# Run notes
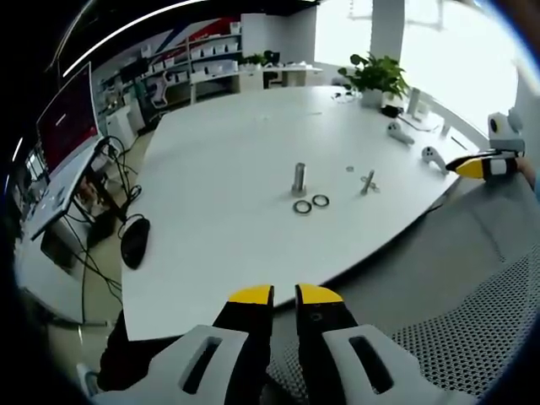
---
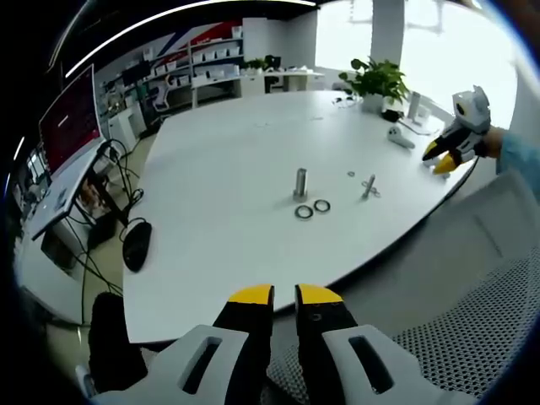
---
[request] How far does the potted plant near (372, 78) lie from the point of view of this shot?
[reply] 70.8 cm
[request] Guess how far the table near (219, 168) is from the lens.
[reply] 45.1 cm
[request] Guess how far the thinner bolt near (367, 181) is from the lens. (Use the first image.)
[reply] 34.1 cm
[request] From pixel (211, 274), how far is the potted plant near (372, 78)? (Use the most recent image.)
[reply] 111.4 cm
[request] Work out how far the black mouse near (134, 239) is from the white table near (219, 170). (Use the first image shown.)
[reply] 26.6 cm
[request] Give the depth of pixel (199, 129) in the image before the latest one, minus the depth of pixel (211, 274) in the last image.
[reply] 36.4 cm
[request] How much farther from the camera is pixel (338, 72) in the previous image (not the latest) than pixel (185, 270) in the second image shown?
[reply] 55.3 cm
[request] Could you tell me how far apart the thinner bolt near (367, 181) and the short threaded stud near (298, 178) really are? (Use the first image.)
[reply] 14.8 cm
